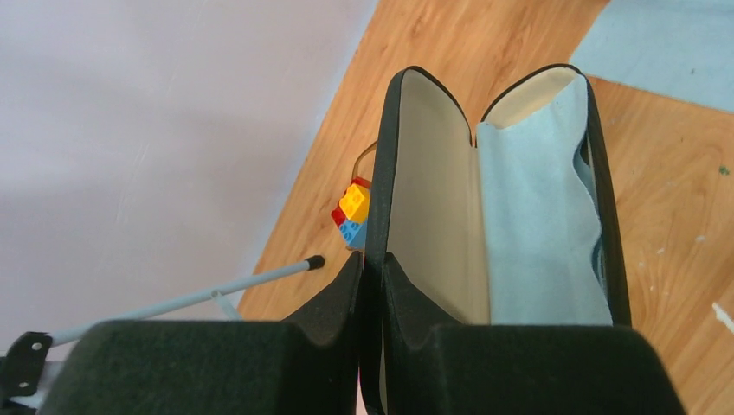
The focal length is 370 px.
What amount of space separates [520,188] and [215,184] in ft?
1.893

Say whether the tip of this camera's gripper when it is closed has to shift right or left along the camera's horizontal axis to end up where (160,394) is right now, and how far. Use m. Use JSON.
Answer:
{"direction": "left", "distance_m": 0.017}

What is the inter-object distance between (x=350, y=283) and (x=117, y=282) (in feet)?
2.188

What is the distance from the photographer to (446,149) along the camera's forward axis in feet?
0.573

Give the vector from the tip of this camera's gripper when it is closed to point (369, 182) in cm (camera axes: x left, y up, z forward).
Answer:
(0.5, 5.4, 31.4)

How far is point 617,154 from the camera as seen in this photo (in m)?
0.276

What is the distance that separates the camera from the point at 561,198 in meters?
0.155

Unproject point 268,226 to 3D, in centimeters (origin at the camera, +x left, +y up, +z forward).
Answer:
(19.9, -3.0, 71.2)

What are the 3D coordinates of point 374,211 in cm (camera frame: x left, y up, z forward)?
(0.0, 0.0, 13.5)

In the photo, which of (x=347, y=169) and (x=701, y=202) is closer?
(x=701, y=202)

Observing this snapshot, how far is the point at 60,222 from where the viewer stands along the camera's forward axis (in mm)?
546

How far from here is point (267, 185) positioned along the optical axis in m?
0.680

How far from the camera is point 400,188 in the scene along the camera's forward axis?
14.2 centimetres

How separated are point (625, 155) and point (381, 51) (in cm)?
41.3

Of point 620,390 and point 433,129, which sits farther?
point 433,129

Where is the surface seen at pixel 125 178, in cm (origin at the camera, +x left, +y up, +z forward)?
(37.9, 5.0, 56.7)

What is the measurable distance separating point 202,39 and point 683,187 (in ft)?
1.965

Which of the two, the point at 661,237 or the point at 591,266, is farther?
the point at 661,237

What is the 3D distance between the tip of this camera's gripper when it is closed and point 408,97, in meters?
0.072

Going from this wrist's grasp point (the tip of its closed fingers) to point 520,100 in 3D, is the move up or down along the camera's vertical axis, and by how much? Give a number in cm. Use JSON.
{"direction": "up", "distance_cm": 7.2}

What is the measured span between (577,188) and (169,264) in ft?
2.202

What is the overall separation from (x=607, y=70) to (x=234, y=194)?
0.570m

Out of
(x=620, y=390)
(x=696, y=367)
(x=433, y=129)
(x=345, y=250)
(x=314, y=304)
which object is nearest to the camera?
(x=620, y=390)

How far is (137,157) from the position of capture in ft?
1.852

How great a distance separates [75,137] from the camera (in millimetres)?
518

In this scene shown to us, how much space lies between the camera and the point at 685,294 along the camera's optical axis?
22.4cm

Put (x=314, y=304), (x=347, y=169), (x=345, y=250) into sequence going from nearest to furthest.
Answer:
(x=314, y=304) < (x=345, y=250) < (x=347, y=169)
